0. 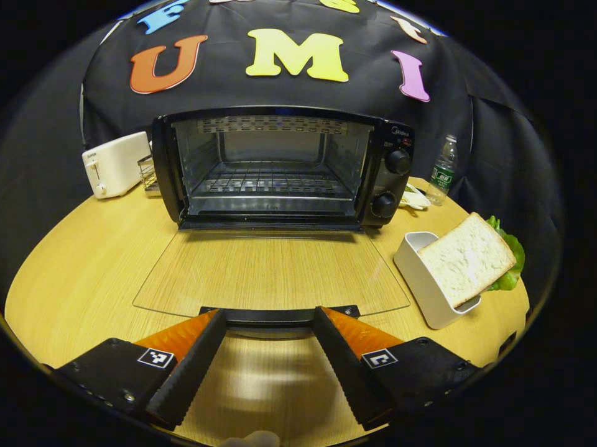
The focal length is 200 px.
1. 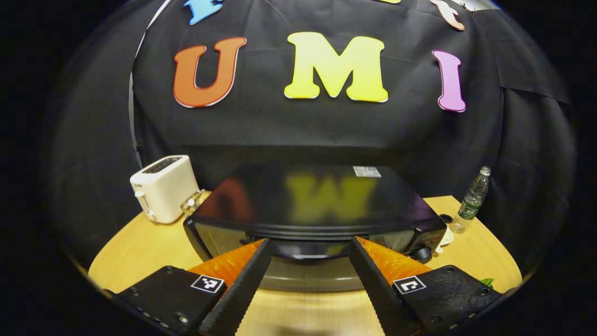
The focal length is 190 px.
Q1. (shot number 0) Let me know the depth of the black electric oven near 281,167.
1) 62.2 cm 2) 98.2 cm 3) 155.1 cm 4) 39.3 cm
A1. 4) 39.3 cm

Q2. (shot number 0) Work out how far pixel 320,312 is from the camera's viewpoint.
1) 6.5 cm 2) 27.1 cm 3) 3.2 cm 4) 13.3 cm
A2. 4) 13.3 cm

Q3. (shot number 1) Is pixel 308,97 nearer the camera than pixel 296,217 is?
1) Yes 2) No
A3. 2) No

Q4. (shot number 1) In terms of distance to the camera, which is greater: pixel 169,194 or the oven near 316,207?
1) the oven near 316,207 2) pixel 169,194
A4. 2) pixel 169,194

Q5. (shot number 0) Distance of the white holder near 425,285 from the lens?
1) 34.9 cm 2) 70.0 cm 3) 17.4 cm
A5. 3) 17.4 cm

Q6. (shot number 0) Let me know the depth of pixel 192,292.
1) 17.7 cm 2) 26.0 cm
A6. 1) 17.7 cm

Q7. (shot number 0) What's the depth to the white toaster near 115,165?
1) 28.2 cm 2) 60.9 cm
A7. 1) 28.2 cm

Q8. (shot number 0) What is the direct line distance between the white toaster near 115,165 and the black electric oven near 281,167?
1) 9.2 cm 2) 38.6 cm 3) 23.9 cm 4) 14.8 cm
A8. 2) 38.6 cm

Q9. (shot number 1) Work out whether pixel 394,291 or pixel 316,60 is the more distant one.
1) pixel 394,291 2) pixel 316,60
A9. 2) pixel 316,60

